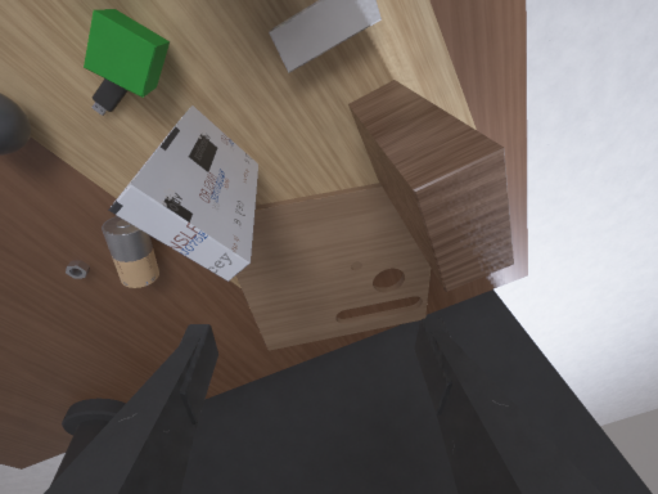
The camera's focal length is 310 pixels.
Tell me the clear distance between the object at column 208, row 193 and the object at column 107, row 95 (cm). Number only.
4

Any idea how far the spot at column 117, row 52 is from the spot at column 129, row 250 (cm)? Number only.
15

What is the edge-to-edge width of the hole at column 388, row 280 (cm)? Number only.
4

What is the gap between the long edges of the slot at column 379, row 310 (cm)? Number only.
3

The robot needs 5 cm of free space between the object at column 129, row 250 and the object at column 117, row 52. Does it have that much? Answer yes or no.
yes

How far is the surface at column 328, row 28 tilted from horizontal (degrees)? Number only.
0

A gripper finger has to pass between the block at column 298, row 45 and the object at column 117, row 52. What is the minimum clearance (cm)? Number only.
7

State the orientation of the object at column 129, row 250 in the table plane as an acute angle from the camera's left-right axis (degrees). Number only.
83

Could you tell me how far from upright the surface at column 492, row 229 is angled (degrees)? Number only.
90

